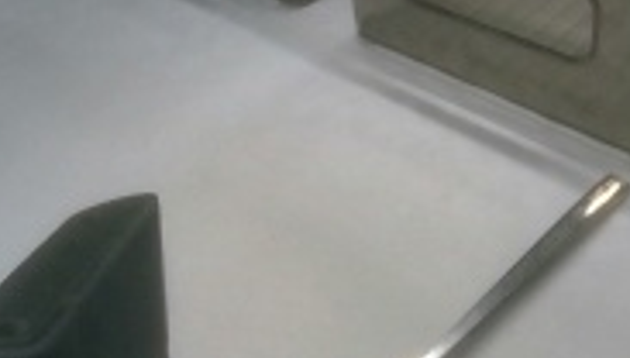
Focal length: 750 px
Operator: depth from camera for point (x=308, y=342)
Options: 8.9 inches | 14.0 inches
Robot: 8.9 inches
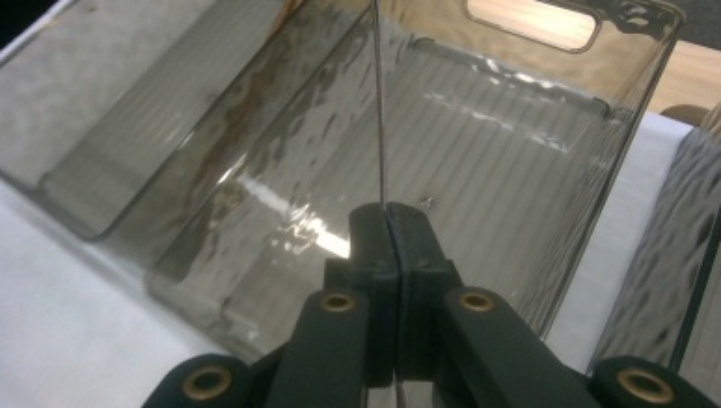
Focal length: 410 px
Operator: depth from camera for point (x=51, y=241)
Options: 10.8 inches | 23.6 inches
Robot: 10.8 inches
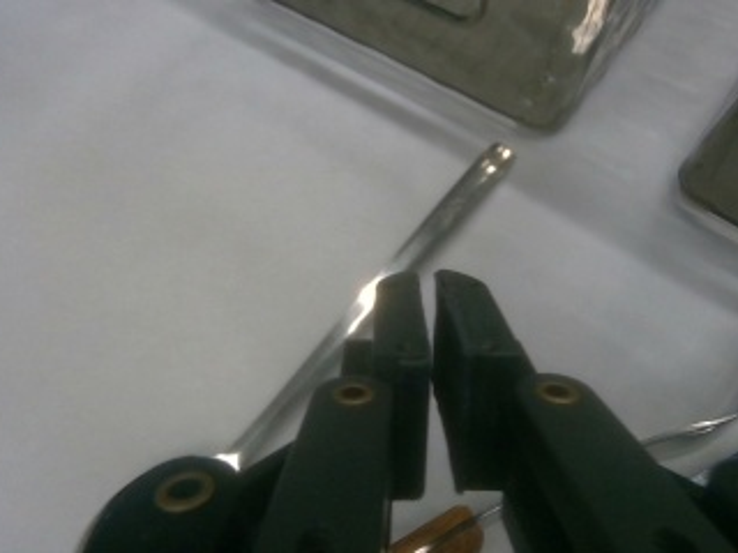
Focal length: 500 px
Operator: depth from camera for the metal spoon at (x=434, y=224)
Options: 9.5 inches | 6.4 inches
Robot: 6.4 inches
